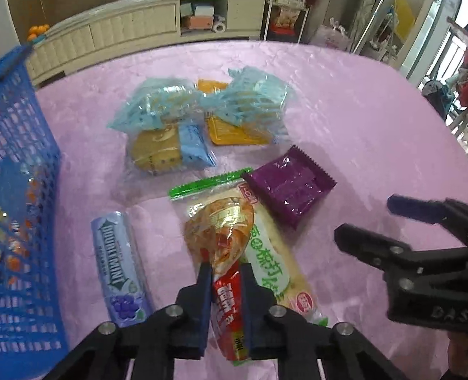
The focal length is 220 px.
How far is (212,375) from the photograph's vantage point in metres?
0.106

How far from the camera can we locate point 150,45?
3.776 ft

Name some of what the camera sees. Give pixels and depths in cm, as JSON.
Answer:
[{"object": "half-hidden red snack pack", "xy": [226, 314], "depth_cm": 9.8}]

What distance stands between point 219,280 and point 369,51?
89.75 inches

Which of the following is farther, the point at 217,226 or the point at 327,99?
the point at 327,99

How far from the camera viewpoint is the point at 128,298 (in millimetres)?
117

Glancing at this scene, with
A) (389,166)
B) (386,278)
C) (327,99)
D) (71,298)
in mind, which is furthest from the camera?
(327,99)

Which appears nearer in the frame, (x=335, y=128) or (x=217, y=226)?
(x=217, y=226)

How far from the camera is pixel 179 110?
0.550ft

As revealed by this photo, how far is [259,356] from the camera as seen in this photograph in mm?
61

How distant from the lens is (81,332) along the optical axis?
0.352ft

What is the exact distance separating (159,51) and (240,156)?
11.02 inches

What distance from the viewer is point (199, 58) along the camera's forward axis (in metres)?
0.308

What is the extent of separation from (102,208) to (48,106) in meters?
0.250

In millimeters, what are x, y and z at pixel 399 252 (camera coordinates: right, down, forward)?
(85, 29, 86)

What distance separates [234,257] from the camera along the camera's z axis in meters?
0.123

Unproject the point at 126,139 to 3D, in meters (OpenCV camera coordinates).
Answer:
(-0.109, -0.054, 0.204)

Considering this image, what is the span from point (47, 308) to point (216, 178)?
18.0cm
